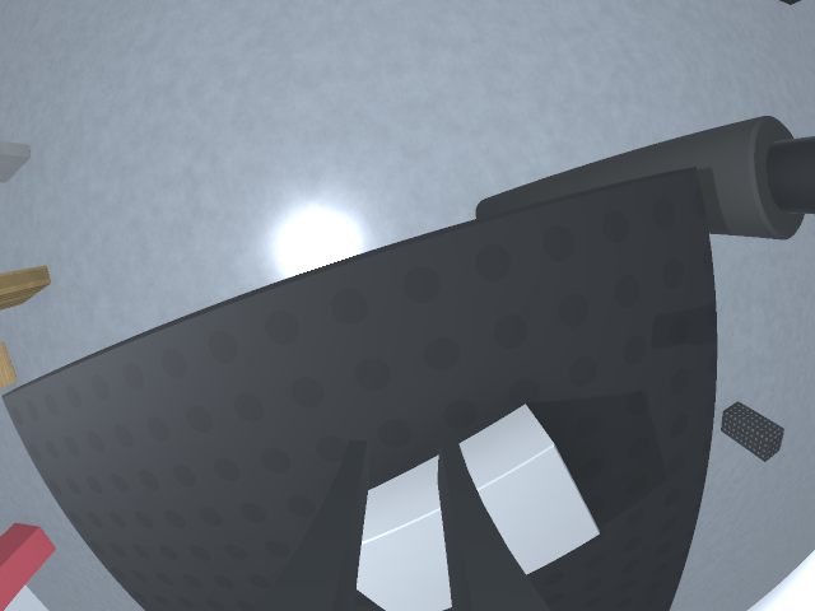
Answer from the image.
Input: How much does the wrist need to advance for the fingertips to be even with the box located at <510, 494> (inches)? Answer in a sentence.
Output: Only counting the approach direction, the box located at <510, 494> is forward of the fingertip plane by 1.9 in.
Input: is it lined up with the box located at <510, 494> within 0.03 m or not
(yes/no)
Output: no
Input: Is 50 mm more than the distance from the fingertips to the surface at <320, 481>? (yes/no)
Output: no
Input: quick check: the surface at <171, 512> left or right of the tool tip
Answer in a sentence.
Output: To line up with the surface at <171, 512>, the gripper must shift left.
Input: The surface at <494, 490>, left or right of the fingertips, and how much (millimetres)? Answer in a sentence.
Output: The lateral shift required before the jaws line up with the surface at <494, 490> is 42 mm to the right.
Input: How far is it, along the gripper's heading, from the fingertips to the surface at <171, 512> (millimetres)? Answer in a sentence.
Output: To be level with the surface at <171, 512>, the gripper must still advance 88 mm.
